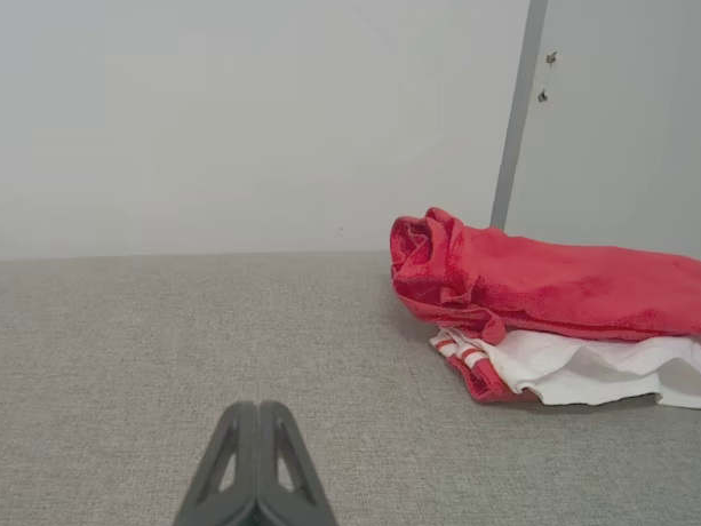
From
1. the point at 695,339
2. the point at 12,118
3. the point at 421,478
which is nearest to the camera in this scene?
the point at 421,478

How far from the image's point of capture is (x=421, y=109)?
637 millimetres

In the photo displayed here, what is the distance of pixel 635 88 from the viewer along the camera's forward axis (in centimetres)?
72.4

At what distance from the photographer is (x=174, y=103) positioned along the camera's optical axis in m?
0.59

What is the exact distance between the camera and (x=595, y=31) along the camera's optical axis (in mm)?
693

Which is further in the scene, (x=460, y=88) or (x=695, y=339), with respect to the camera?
(x=460, y=88)

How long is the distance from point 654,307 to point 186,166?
0.46 meters

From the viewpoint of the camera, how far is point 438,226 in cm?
34.1

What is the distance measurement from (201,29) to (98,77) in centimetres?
11.2

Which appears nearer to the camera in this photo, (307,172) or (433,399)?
(433,399)

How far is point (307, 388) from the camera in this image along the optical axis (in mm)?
284

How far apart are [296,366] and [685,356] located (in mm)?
192

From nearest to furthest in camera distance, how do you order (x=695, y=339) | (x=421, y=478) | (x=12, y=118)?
(x=421, y=478), (x=695, y=339), (x=12, y=118)

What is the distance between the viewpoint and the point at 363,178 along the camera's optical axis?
655mm

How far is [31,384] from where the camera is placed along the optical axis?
26.9 cm

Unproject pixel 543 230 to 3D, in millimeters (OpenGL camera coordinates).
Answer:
(237, 37, -773)

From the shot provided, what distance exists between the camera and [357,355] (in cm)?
31.6

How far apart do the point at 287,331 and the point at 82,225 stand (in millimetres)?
392

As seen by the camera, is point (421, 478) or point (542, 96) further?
point (542, 96)

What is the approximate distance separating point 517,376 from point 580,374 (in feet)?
0.11

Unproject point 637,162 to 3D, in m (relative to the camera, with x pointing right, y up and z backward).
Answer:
(0.334, 0.113, -0.759)

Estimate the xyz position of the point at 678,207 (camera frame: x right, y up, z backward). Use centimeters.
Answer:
(40.2, 6.3, -79.3)

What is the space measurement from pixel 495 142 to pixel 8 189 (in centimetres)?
52.6
